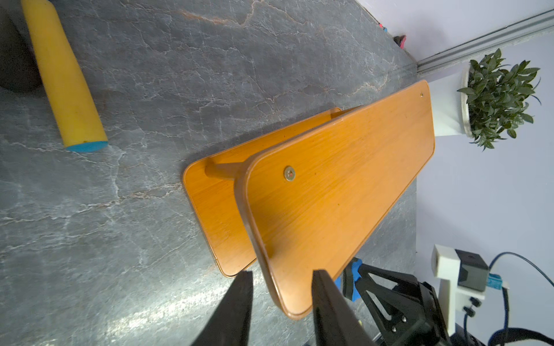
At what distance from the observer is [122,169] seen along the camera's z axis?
0.577ft

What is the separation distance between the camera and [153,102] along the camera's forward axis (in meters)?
0.190

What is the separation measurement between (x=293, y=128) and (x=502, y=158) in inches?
23.99

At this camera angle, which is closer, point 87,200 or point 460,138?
point 87,200

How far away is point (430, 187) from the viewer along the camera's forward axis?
0.630 metres

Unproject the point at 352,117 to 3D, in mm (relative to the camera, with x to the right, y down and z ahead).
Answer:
(57, -39, 151)

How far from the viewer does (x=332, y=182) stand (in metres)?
0.134

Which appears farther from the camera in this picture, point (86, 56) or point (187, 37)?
point (187, 37)

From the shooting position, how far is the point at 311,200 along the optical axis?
4.77 inches

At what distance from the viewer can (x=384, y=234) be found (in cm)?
48.3

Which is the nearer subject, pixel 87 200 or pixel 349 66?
pixel 87 200

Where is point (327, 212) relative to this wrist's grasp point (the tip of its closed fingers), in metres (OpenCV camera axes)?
(0.033, -0.024, 0.036)

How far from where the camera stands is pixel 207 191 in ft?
0.693

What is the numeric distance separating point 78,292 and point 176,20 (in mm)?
251

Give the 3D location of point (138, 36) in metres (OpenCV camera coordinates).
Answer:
(-0.133, -0.119, 0.183)

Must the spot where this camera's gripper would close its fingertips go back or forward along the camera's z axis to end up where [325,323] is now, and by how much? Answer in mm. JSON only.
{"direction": "back", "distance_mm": 31}

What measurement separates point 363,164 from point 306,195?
6.9 centimetres

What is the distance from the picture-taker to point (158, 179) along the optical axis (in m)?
0.193

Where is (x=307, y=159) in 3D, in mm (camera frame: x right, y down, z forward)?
(18, -7, 119)

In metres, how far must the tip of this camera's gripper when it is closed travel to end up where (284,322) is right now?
0.250

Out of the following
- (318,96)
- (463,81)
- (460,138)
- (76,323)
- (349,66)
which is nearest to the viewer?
(76,323)

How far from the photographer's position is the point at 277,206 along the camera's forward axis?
0.344 feet

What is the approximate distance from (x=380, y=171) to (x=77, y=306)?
27.8 centimetres

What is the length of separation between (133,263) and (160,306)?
0.167 feet

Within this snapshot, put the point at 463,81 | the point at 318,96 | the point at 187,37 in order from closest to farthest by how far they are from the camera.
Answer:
the point at 187,37 < the point at 318,96 < the point at 463,81

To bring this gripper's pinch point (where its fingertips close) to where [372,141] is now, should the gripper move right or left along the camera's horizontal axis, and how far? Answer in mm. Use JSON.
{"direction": "right", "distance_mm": 82}

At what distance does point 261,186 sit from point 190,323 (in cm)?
20.4
